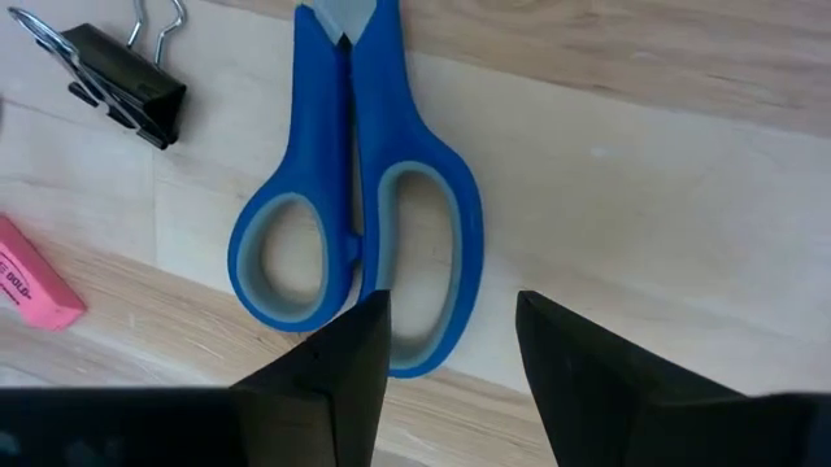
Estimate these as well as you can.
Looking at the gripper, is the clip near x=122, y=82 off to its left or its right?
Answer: My answer: left.
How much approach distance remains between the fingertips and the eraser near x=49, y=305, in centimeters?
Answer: The eraser near x=49, y=305 is 3.8 centimeters ahead.
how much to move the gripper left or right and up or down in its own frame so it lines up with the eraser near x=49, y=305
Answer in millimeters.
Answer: Go 145 millimeters left and 20 millimeters down.
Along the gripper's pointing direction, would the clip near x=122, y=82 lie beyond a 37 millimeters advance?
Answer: no
